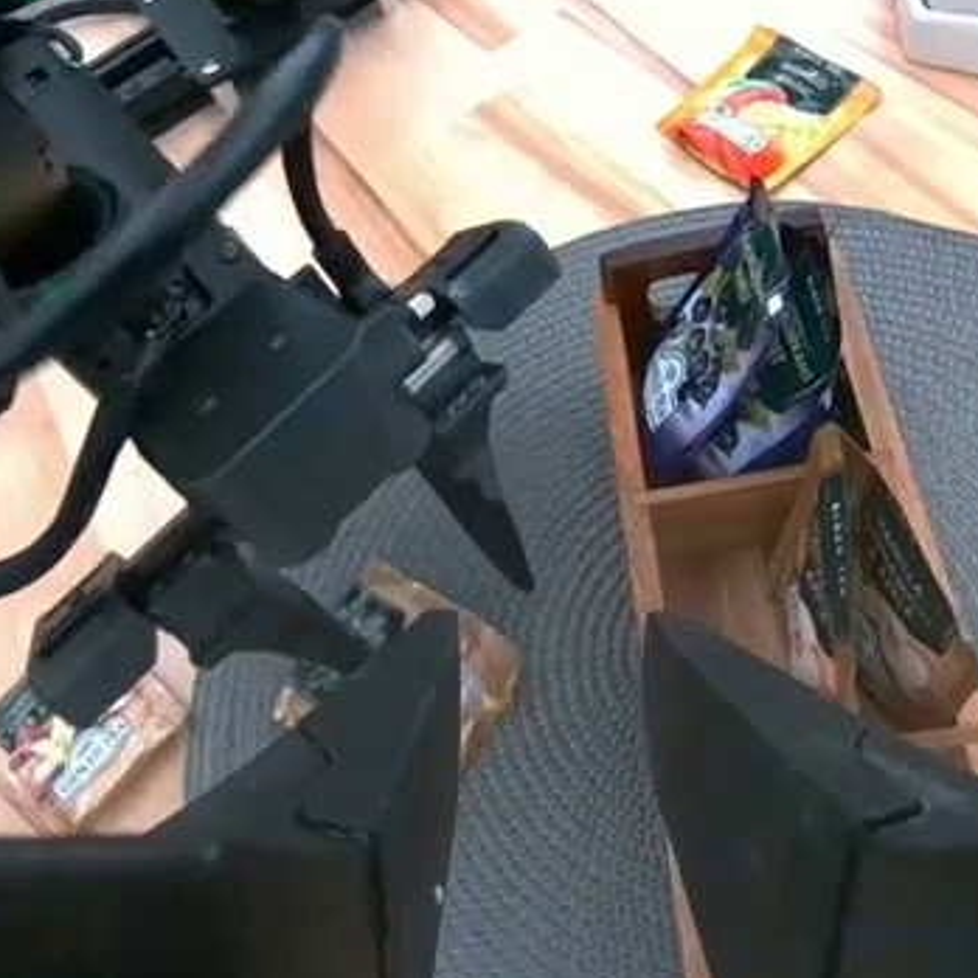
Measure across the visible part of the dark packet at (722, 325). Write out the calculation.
Actual size ~ 6.8 cm
Opposite edges: (647, 445), (778, 238)
Size in pixels = sqrt((778 - 647)**2 + (445 - 238)**2) = 245 px
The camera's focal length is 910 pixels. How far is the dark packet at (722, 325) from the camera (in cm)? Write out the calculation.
Distance = focal length * actual size / size in pixels = 910 * 6.8 / 245 = 25.3 cm
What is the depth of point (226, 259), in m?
0.220
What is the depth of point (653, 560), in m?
0.254
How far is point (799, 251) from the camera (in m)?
0.261
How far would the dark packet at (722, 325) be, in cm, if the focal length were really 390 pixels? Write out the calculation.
Distance = focal length * actual size / size in pixels = 390 * 6.8 / 245 = 10.8 cm
